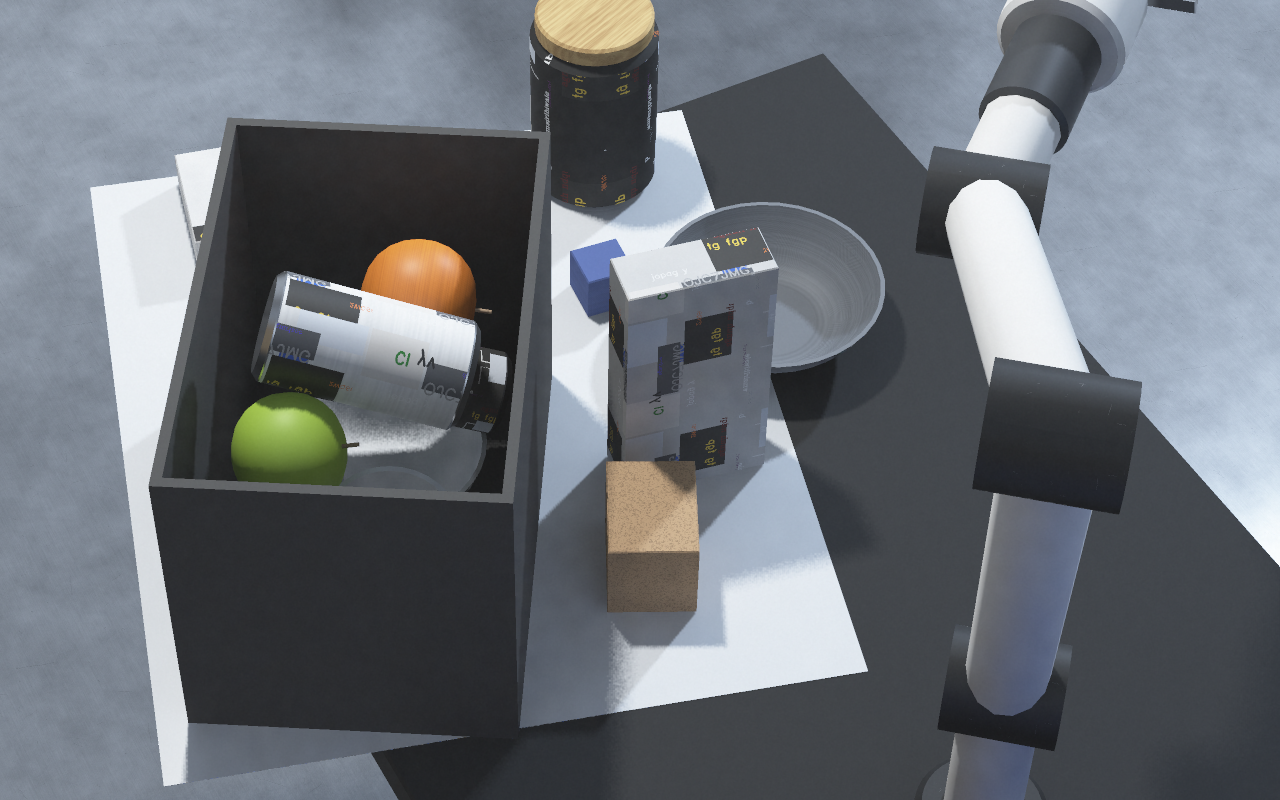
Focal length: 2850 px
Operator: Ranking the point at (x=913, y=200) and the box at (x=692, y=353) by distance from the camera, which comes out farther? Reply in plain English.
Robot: The point at (x=913, y=200) is further.
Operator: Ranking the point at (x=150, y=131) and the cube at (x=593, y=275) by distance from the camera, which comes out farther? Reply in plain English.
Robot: The point at (x=150, y=131) is further.
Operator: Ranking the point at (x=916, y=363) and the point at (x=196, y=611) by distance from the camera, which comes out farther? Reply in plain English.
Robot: The point at (x=916, y=363) is further.
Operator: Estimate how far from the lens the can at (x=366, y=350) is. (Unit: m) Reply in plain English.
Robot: It's roughly 1.6 m from the lens.
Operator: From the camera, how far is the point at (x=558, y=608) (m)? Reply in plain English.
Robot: It's roughly 1.8 m from the lens.
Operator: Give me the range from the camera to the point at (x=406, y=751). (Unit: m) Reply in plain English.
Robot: The camera is 1.7 m from the point at (x=406, y=751).
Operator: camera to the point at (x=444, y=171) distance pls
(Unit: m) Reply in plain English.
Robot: Approximately 1.8 m.
